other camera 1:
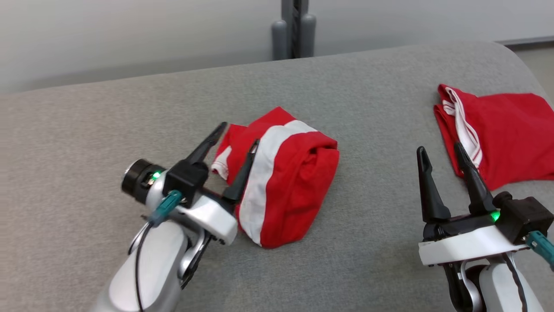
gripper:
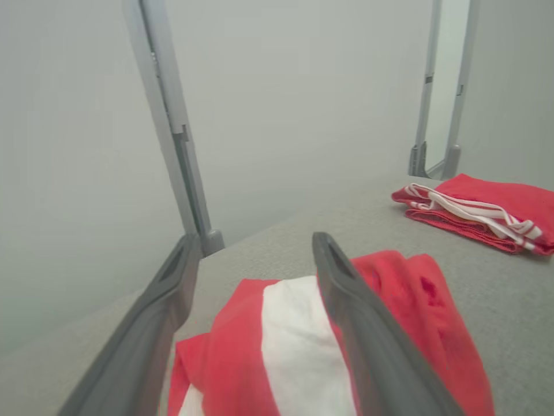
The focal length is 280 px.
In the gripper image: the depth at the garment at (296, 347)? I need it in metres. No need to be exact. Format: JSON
{"result_m": 0.14}
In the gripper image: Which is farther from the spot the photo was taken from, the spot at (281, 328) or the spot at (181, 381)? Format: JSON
{"result": "spot at (181, 381)"}
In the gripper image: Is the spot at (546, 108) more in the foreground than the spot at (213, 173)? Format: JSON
{"result": false}
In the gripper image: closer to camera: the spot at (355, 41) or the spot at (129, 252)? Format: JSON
{"result": "spot at (129, 252)"}
